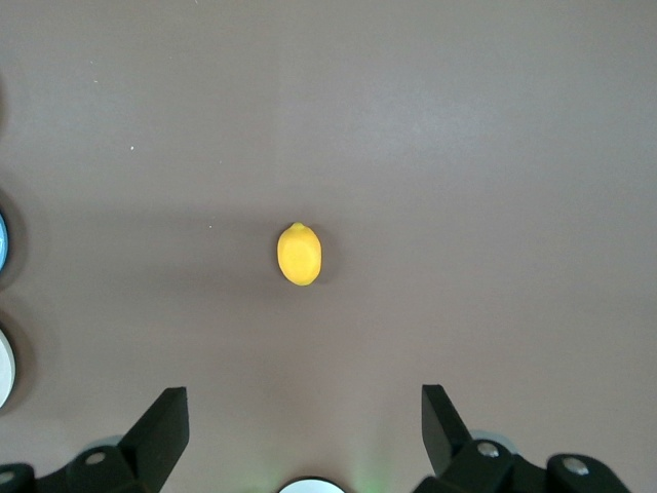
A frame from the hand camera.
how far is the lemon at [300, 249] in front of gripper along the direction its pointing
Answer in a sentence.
Along the gripper's pointing direction, the lemon at [300, 249] lies ahead of the fingertips by 398 mm.
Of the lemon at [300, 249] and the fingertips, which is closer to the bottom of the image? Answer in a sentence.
The fingertips are closer to the bottom edge than the lemon at [300, 249].
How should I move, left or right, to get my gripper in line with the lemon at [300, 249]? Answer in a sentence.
To center on the lemon at [300, 249], the arm must translate left.
